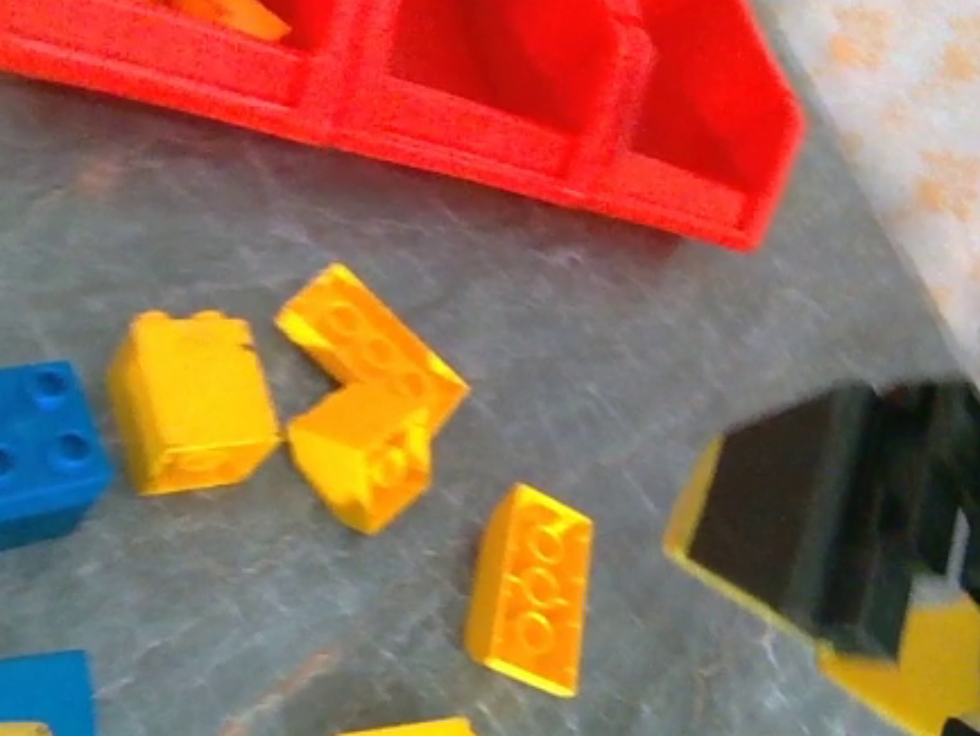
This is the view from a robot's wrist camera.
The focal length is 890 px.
[request] To slide the yellow block at (191, 399) to the nearest side edge of the photo, which way should it move, right or left?
[reply] left
[request] If this photo were mirrored left-to-right, would the blue lego at (10, 460) then appear to the left of the yellow block at (191, 399)?
[reply] no
[request] If one arm comes in from the left edge of the photo and another from the right, which arm is farther from the blue lego at (10, 460), right or left?
[reply] right
